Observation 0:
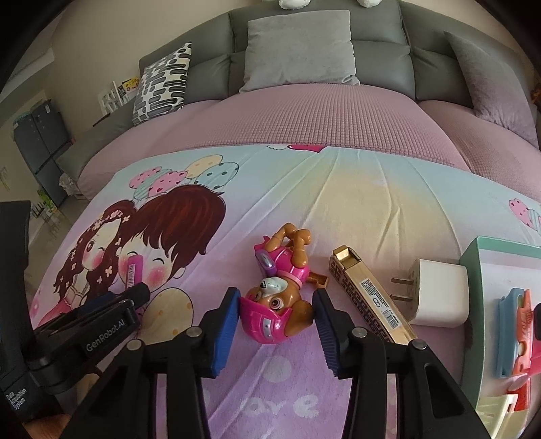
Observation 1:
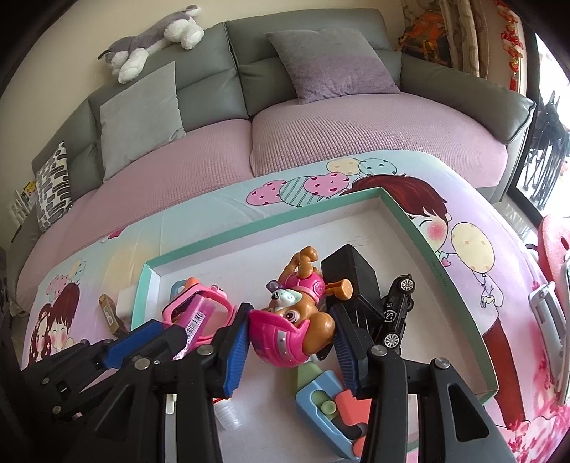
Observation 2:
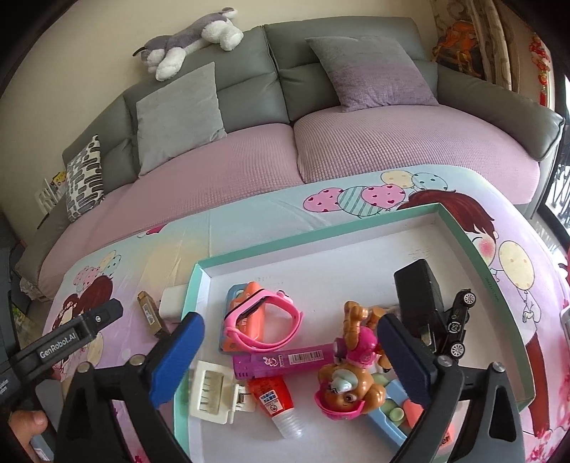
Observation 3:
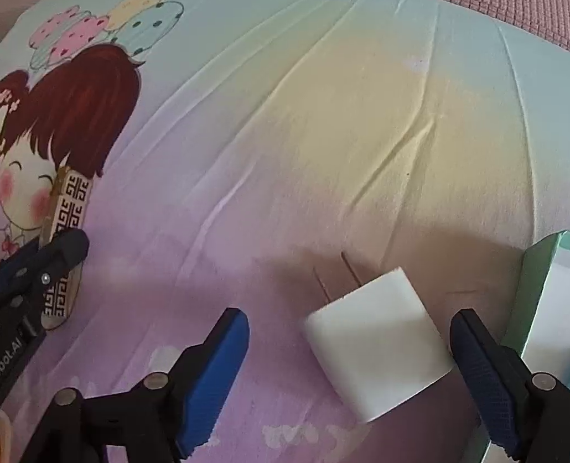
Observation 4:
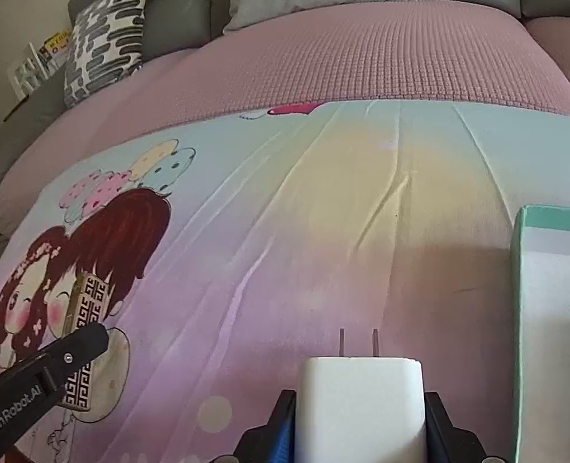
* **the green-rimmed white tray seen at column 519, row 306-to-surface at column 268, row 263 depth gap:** 9cm
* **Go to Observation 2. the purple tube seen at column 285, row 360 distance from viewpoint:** 15cm
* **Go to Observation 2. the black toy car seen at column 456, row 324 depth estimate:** 12cm
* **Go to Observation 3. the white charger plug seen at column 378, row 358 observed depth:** 10cm
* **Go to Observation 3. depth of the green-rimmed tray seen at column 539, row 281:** 9cm
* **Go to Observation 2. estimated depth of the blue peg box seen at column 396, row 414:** 10cm
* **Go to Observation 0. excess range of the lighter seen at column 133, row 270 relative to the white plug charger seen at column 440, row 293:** 9cm
